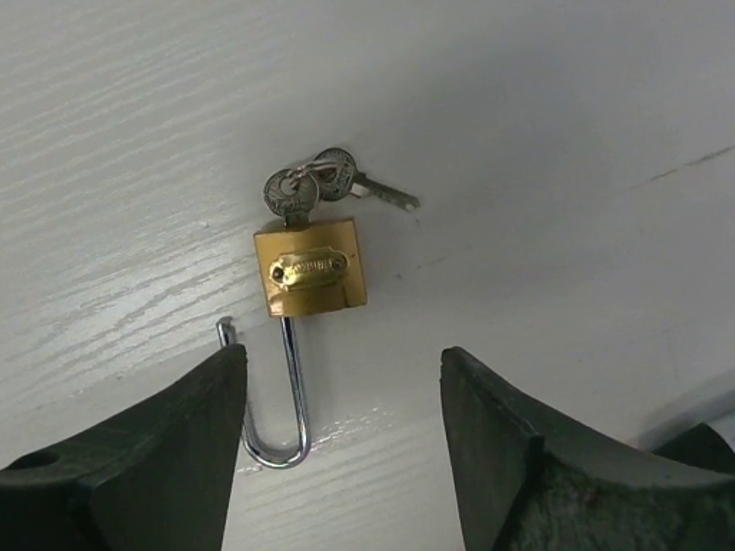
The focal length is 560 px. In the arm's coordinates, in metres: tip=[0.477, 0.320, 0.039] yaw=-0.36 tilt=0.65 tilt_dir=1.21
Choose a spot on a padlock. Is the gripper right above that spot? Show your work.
Padlock: at (309, 262)
Going straight down, the gripper lands at: (343, 328)
Offset right in the image ≈ -0.010 m
Offset up in the image ≈ 0.023 m
Image right, in the arm's axes = (cos(yaw), sin(yaw)) = (cos(-0.36), sin(-0.36)) = (0.936, -0.352)
Image up, in the arm's axes = (-sin(yaw), cos(yaw)) = (0.352, 0.936)
Move = offset right · image right + offset up · image up = -0.010 · (0.936, -0.352) + 0.023 · (0.352, 0.936) = (-0.001, 0.025) m
Goal = tip + move = (0.477, 0.320) + (-0.001, 0.025) = (0.476, 0.345) m
Length of the move = √((-0.001)² + 0.025²) = 0.025 m
Lined up (within 0.02 m)? 0.025 ≥ 0.02, so no
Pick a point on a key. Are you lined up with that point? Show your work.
Key: at (342, 179)
Going straight down, the gripper lands at: (343, 328)
Offset right in the image ≈ -0.001 m
Offset up in the image ≈ 0.047 m
Image right, in the arm's axes = (cos(yaw), sin(yaw)) = (cos(-0.36), sin(-0.36)) = (0.936, -0.352)
Image up, in the arm's axes = (-sin(yaw), cos(yaw)) = (0.352, 0.936)
Move = offset right · image right + offset up · image up = -0.001 · (0.936, -0.352) + 0.047 · (0.352, 0.936) = (0.016, 0.044) m
Goal = tip + move = (0.477, 0.320) + (0.016, 0.044) = (0.493, 0.364) m
Length of the move = √(0.016² + 0.044²) = 0.047 m
Lined up (within 0.02 m)? 0.047 ≥ 0.02, so no
